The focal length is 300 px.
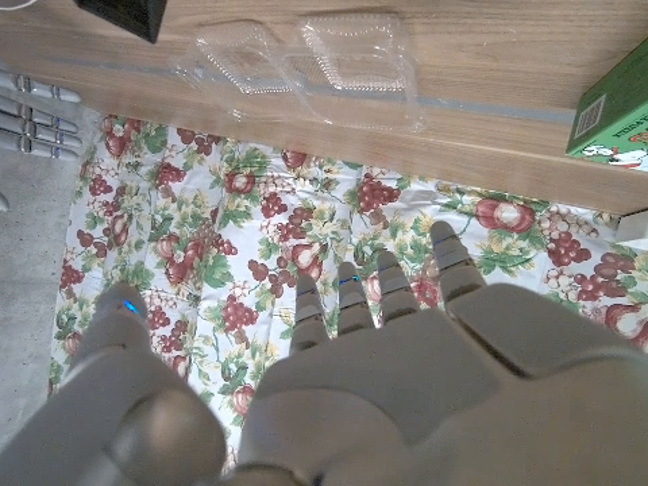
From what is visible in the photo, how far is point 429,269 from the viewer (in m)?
0.60

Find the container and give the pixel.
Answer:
(361, 57)

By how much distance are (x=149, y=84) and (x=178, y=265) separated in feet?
1.32

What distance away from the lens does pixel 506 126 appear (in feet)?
1.26

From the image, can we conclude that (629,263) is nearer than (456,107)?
No

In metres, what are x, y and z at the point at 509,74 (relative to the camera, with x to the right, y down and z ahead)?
(0.175, -0.146, 0.302)

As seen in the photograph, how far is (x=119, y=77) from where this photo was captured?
58.6 cm

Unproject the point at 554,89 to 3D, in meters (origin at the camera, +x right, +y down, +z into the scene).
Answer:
(0.218, -0.134, 0.305)

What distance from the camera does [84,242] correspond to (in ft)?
2.78

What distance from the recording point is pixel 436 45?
0.29 metres

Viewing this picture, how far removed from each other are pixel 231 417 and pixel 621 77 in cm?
81.5

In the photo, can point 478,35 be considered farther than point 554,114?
No

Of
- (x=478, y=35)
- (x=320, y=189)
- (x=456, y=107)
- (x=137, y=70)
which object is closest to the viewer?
(x=478, y=35)

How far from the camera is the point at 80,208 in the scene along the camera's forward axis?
86.0 cm

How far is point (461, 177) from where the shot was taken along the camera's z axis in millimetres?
583

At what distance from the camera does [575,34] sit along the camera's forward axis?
0.803 ft

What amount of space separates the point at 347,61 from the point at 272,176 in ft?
1.35

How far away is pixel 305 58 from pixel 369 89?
82mm
